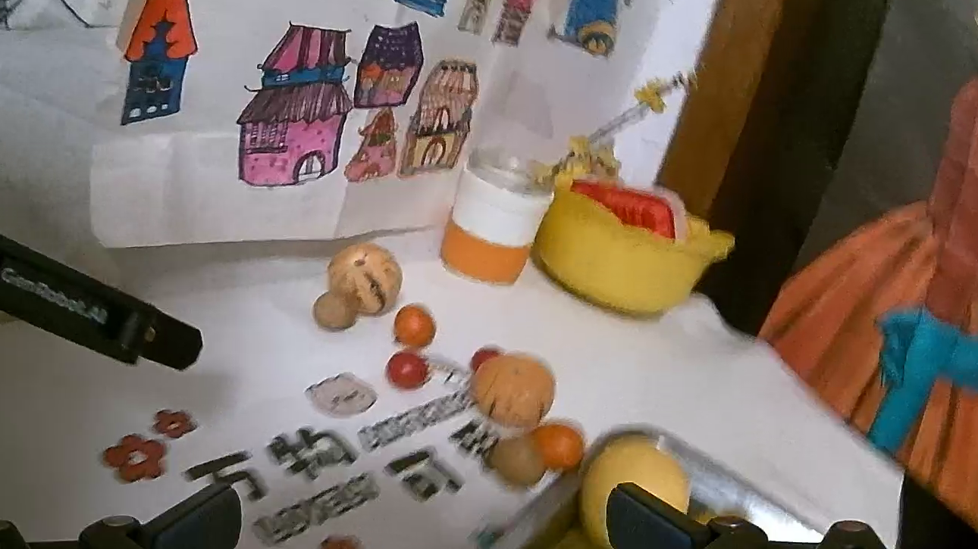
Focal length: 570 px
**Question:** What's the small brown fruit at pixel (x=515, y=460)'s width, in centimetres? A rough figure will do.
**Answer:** Roughly 3 cm

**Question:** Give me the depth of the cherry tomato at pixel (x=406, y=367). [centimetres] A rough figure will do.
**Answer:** Roughly 33 cm

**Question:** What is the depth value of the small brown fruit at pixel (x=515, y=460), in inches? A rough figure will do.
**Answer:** Roughly 11 in

